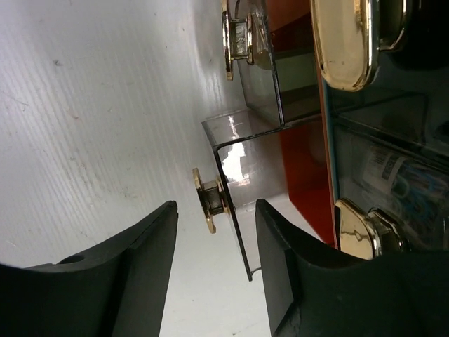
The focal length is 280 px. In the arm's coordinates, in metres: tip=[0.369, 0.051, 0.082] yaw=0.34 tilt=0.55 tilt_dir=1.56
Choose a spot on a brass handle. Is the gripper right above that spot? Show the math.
Brass handle: pixel (237, 29)
Spot straight below the gripper: (202, 170)
Error right in the image ≈ 0.015 m
Error up in the image ≈ 0.086 m
Image right, in the arm's axes = (cos(yaw), sin(yaw)) = (cos(0.34), sin(0.34)) = (0.943, 0.333)
Image up, in the arm's axes = (-sin(yaw), cos(yaw)) = (-0.333, 0.943)
Move = error right * image right + error up * image up = 0.015 * (0.943, 0.333) + 0.086 * (-0.333, 0.943) = (-0.014, 0.086) m
Target = tip + move = (0.369, 0.051) + (-0.014, 0.086) = (0.355, 0.137) m
Length of the move = sqrt((-0.014)^2 + 0.086^2) = 0.087 m
Lined up (within 0.02 m)? 0.087 >= 0.02, so no
